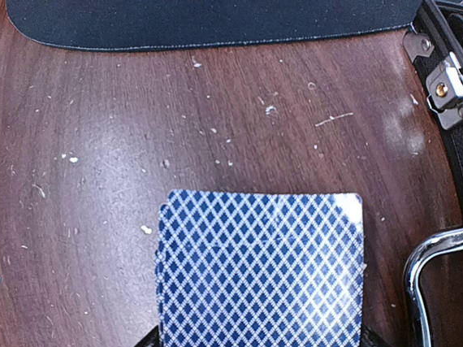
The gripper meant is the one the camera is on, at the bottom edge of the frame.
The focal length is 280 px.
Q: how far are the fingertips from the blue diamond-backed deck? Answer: 32 mm
